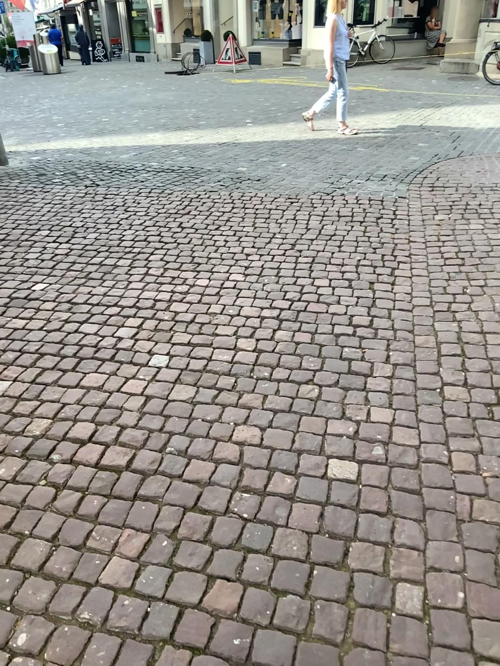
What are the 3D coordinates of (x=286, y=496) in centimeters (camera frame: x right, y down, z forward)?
(13, 59, 188)

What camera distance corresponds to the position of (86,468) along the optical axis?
6.62ft

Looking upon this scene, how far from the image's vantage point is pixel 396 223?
4.30 m

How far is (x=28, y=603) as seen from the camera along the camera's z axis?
5.14 feet

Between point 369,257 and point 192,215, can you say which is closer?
point 369,257

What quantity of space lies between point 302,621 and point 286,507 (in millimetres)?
396

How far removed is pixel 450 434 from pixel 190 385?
111 centimetres

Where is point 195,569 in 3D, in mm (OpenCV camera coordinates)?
(-160, 731, 1642)

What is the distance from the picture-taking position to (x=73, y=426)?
2229mm

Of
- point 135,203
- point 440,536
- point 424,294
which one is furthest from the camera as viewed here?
point 135,203

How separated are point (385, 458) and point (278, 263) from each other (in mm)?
1918

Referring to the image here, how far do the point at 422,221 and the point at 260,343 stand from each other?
7.28ft

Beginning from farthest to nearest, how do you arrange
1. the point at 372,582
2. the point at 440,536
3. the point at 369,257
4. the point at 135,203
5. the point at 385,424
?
the point at 135,203, the point at 369,257, the point at 385,424, the point at 440,536, the point at 372,582

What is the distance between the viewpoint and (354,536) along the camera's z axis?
173 cm

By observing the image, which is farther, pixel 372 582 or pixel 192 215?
pixel 192 215

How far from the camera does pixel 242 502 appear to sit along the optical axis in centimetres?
187

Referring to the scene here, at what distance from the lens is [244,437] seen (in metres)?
2.16

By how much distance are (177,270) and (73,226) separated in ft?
4.36

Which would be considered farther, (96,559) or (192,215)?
(192,215)

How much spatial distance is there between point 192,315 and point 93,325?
54 cm

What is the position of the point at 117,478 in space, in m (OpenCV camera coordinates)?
(-0.47, 0.55, 1.97)

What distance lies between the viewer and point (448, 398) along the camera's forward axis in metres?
2.31

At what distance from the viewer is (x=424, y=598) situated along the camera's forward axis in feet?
5.04
